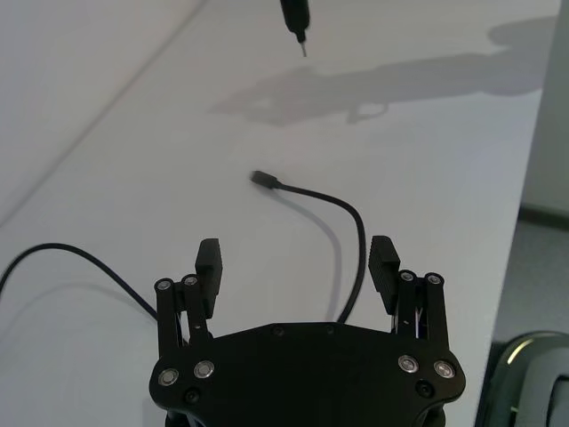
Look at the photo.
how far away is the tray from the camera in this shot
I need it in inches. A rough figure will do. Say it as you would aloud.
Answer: not found
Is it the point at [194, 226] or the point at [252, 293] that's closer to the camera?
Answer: the point at [252, 293]
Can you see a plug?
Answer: yes
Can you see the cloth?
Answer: no
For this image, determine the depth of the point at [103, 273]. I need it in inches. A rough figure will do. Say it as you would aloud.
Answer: fourteen inches
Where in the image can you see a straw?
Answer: no straw in this image
